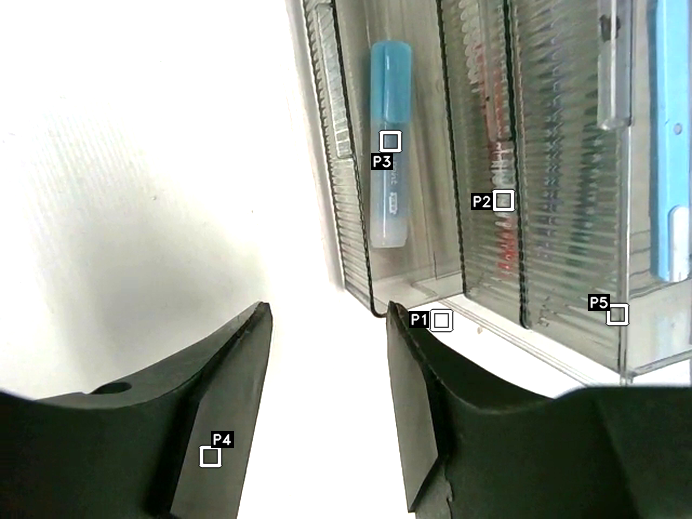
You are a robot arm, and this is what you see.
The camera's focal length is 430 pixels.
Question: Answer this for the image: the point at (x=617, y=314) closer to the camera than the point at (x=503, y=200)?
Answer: Yes.

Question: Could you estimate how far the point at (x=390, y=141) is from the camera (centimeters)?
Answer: 24.6

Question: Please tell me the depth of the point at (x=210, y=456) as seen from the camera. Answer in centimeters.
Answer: 8.5

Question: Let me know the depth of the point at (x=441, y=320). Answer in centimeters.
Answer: 30.4

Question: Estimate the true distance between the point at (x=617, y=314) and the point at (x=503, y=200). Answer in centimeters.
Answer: 6.6

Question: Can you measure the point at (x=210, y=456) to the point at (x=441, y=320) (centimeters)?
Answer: 24.0

